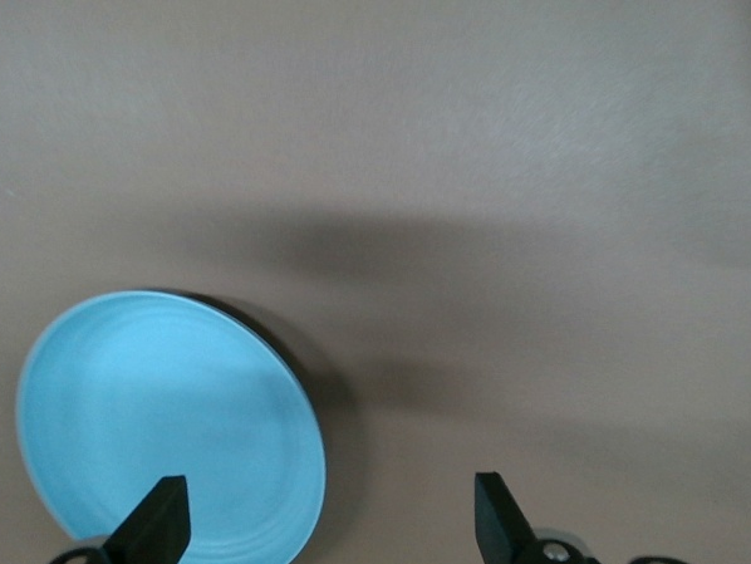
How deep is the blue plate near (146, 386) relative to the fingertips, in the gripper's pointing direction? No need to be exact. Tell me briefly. Roughly 15 centimetres.
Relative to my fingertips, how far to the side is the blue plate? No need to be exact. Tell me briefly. Estimate: 13 centimetres to the left.
